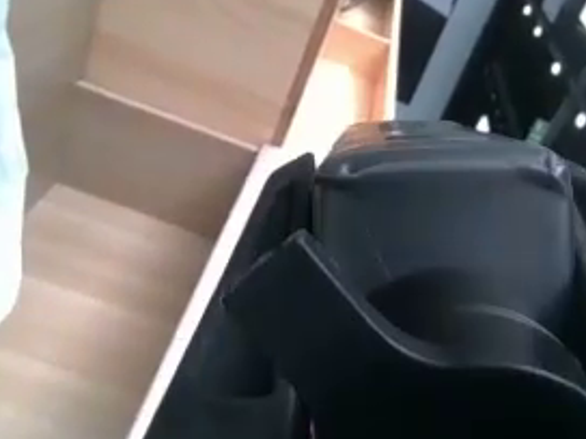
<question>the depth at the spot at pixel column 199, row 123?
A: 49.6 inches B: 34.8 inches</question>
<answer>B</answer>
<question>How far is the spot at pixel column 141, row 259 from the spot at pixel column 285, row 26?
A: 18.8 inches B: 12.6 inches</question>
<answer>B</answer>
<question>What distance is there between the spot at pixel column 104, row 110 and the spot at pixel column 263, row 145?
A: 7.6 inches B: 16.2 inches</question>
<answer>A</answer>
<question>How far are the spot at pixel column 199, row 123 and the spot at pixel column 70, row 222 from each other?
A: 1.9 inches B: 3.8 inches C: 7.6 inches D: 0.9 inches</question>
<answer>C</answer>
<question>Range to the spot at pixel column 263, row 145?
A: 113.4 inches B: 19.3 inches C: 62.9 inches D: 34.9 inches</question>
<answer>D</answer>
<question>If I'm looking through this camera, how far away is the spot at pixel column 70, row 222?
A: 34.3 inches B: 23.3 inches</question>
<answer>A</answer>
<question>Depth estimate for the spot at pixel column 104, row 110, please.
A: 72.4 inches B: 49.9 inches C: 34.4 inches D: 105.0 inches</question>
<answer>C</answer>
